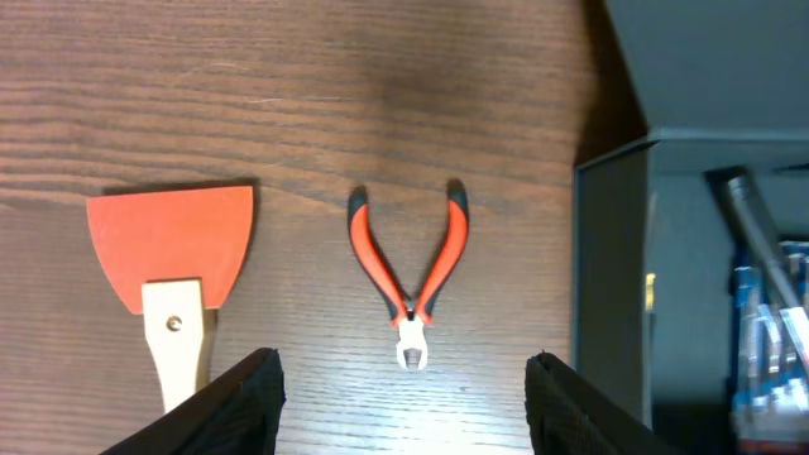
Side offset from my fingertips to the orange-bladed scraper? 13.9 centimeters to the left
